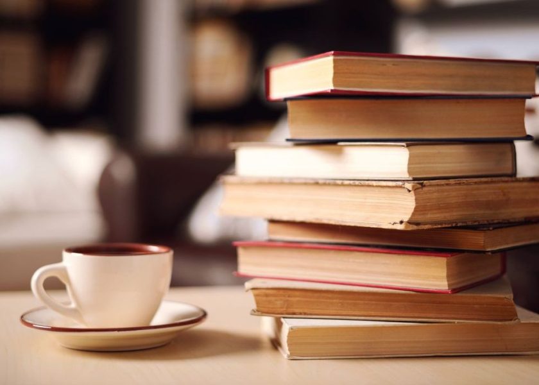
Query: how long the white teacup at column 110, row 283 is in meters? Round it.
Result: My estimate is 0.10 meters.
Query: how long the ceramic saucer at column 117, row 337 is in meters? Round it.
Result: My estimate is 0.13 meters.
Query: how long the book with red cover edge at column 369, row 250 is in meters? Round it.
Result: My estimate is 0.20 meters.
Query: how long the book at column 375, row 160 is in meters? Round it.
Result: My estimate is 0.21 meters.
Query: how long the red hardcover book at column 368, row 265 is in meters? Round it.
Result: My estimate is 0.20 meters.
